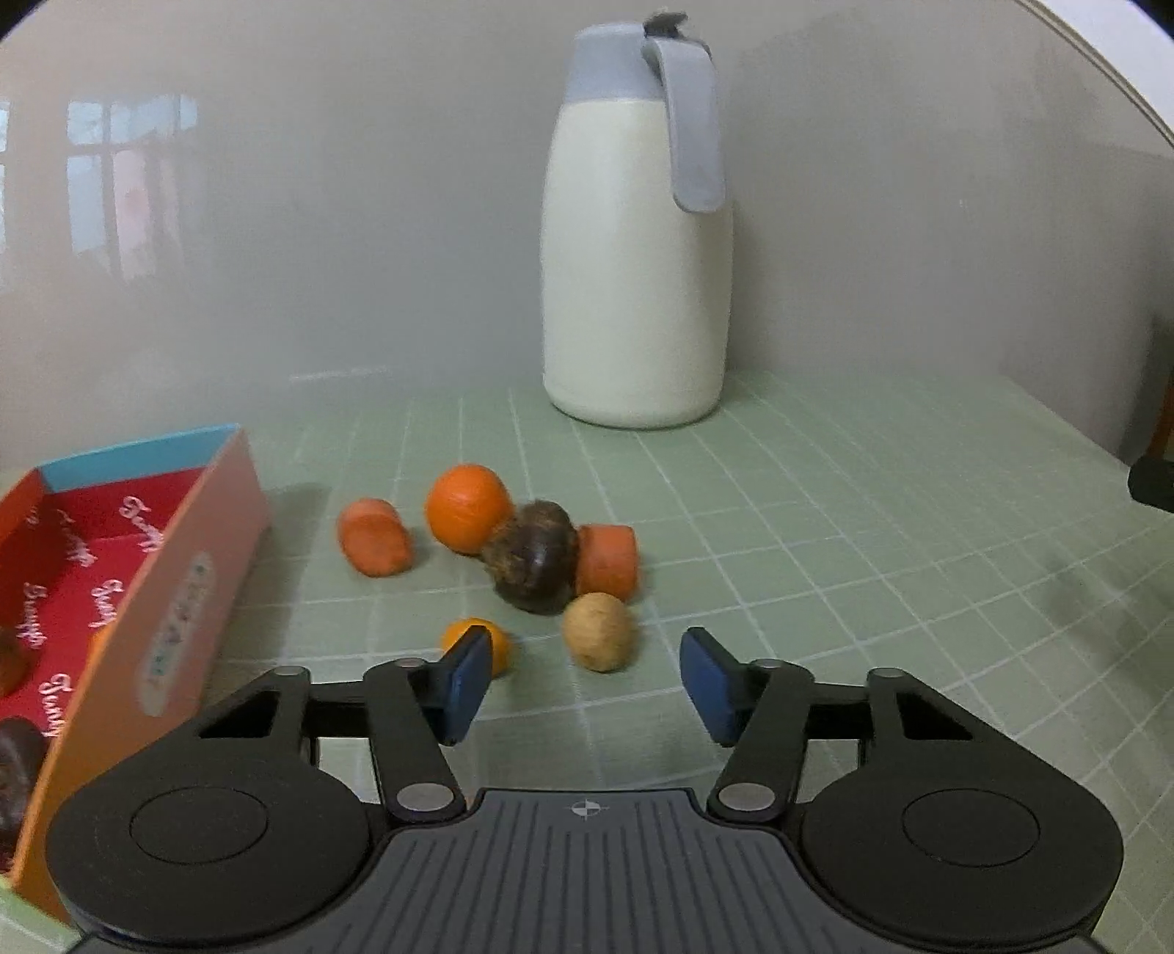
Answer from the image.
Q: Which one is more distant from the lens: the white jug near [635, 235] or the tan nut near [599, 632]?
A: the white jug
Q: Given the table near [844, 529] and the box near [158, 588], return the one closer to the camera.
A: the box
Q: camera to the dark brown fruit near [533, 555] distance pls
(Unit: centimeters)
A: around 19.5 centimeters
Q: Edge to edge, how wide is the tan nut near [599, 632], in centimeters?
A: around 2.7 centimeters
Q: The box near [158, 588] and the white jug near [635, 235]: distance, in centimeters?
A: around 28.7 centimeters
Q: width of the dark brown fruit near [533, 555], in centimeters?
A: around 3.4 centimeters
